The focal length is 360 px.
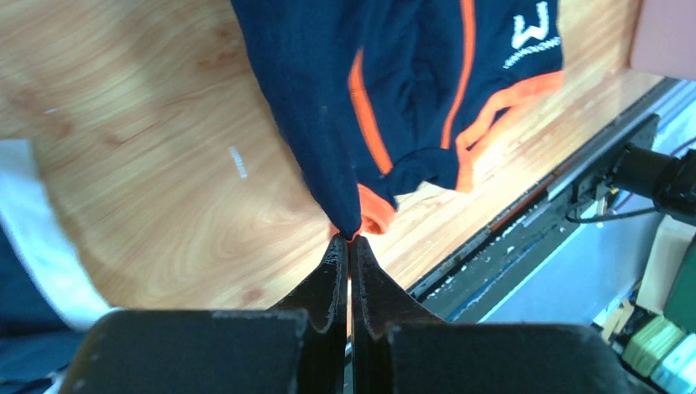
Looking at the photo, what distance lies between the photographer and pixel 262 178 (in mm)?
238

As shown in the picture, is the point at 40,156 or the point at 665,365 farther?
the point at 665,365

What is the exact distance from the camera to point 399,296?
8.5 centimetres

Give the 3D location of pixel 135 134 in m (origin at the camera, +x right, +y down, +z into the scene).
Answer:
(-0.111, -0.032, 0.190)

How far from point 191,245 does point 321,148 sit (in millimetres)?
122

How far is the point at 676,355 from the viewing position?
301.2cm

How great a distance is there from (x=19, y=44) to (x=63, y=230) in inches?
3.24

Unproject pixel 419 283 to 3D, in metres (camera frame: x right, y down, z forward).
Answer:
(0.076, 0.092, 0.385)

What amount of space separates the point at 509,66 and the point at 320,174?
0.765 feet

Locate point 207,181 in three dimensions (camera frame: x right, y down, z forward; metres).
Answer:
(-0.084, -0.009, 0.220)

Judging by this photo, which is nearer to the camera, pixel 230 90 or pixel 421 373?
pixel 421 373

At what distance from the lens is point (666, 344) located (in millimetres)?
3102

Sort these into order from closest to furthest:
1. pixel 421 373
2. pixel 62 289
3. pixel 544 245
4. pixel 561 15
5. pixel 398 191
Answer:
pixel 421 373
pixel 62 289
pixel 398 191
pixel 561 15
pixel 544 245

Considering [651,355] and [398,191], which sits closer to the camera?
[398,191]

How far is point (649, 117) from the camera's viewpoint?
0.524 meters

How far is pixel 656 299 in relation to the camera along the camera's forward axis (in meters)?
0.861

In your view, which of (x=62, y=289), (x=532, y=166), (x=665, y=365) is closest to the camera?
(x=62, y=289)

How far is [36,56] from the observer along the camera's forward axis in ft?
0.519

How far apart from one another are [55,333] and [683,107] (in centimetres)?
83.9

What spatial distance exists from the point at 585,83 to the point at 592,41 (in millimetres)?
45

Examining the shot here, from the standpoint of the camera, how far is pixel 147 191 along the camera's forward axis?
8.01 inches

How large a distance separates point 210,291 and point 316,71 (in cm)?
16.3

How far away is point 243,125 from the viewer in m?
0.218
